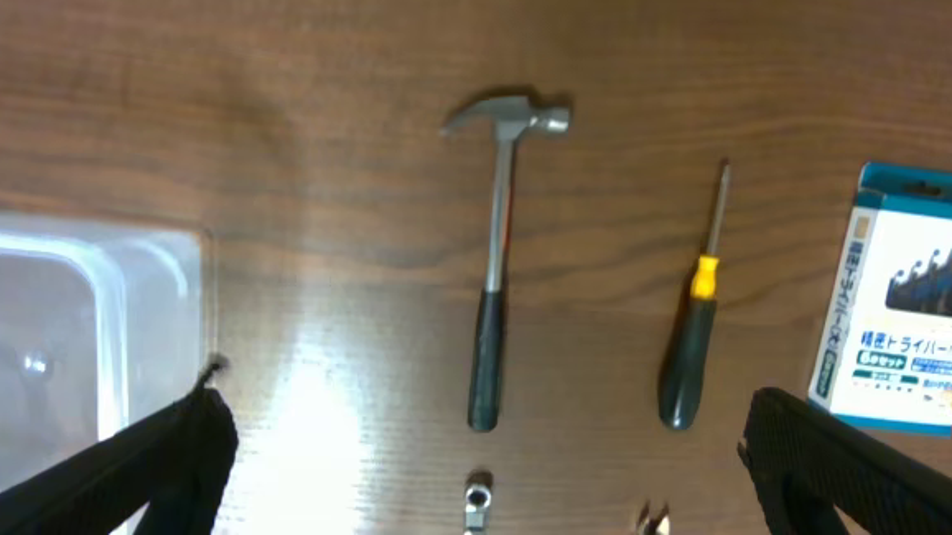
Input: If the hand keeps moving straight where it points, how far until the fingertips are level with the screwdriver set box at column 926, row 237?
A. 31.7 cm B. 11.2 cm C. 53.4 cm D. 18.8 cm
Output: D
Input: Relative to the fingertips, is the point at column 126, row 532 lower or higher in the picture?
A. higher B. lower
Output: B
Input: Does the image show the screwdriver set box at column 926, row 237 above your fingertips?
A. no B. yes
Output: B
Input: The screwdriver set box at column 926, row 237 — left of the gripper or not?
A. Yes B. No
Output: B
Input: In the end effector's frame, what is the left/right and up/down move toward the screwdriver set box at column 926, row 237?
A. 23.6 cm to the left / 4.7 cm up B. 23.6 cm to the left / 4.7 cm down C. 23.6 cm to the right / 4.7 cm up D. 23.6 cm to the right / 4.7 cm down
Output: D
